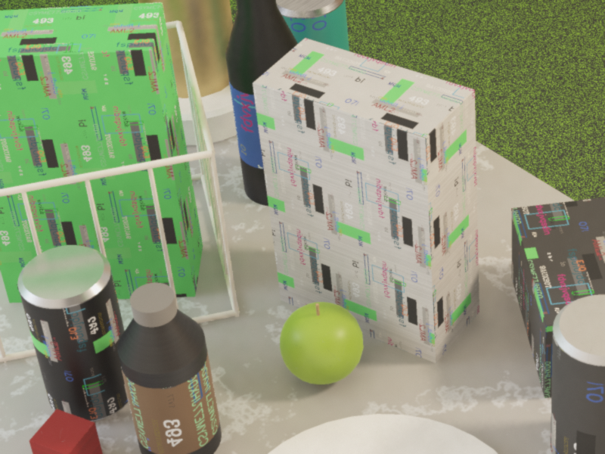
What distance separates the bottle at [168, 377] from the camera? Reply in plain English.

I'd estimate 105.9 cm.

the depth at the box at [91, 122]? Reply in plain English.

I'd estimate 115.1 cm.

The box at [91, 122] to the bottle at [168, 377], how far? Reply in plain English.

About 21.0 cm.

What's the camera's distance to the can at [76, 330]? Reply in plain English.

That's 109.8 cm.

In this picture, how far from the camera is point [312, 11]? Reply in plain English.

Estimated at 134.5 cm.

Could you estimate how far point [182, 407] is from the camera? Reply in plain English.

About 107.9 cm from the camera.

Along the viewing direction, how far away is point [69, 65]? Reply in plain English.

Approximately 112.0 cm.

